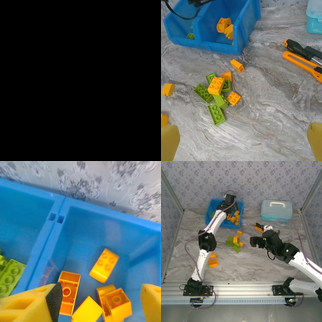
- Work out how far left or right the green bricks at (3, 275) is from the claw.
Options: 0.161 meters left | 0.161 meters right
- 0.161 meters left
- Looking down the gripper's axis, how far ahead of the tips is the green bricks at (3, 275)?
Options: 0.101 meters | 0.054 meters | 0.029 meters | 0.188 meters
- 0.101 meters
